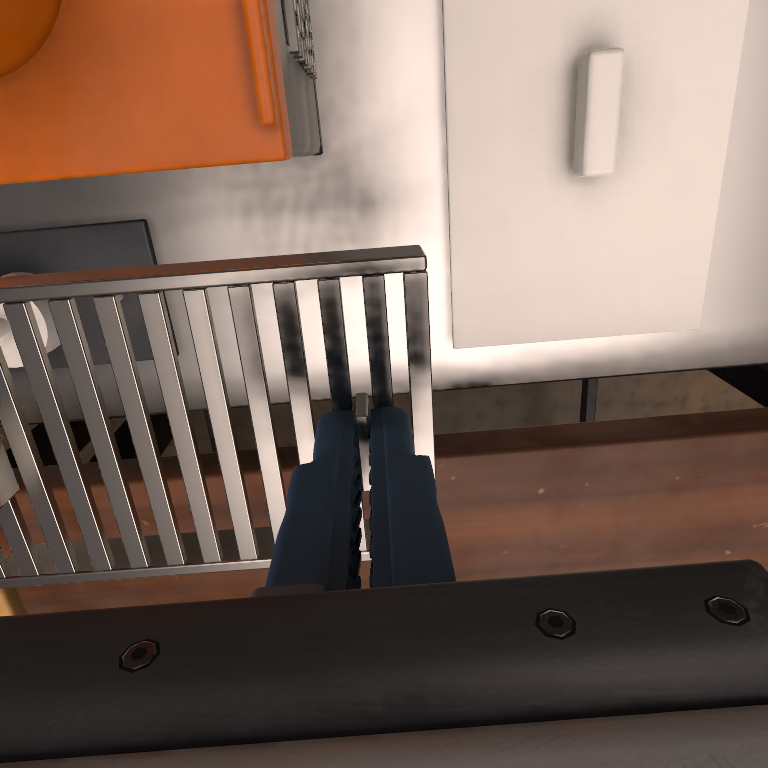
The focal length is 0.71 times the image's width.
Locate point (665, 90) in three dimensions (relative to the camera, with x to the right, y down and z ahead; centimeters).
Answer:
(17.7, -18.4, 34.7)

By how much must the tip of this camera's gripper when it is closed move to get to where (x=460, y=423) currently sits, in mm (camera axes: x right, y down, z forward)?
(179, 74, 1093)

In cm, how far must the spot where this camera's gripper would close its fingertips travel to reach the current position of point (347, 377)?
1.9

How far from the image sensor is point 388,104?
357mm

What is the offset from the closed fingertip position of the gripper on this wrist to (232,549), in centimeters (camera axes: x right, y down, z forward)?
(-4.6, 4.0, 2.4)

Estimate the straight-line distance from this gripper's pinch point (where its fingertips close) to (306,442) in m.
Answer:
0.018

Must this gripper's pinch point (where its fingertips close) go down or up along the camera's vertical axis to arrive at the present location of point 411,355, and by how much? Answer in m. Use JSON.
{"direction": "up", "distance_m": 0.024}

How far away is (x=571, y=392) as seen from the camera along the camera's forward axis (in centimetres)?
123.4

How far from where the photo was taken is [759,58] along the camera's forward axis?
0.352 meters

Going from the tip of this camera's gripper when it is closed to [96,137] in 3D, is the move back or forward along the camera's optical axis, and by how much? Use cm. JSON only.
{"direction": "forward", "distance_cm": 2.5}

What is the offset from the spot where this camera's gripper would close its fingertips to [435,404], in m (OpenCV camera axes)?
(0.121, 0.030, 1.073)

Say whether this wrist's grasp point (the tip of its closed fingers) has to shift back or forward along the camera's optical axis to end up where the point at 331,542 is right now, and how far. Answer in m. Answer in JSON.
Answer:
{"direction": "back", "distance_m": 0.058}

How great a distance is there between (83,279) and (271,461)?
0.072 metres

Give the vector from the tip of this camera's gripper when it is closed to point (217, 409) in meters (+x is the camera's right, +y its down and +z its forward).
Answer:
(-0.043, -0.009, -0.003)

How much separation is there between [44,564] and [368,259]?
0.494ft

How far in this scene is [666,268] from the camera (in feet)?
1.282

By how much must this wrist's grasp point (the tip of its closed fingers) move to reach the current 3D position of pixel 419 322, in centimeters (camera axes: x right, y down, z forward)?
(1.5, -3.3, -1.1)

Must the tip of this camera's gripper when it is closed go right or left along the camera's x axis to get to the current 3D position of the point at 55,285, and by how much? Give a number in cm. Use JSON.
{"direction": "left", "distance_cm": 8.1}

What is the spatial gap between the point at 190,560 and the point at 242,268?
3.94 inches

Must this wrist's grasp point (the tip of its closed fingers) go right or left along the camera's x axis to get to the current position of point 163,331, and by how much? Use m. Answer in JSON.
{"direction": "left", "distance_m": 0.055}
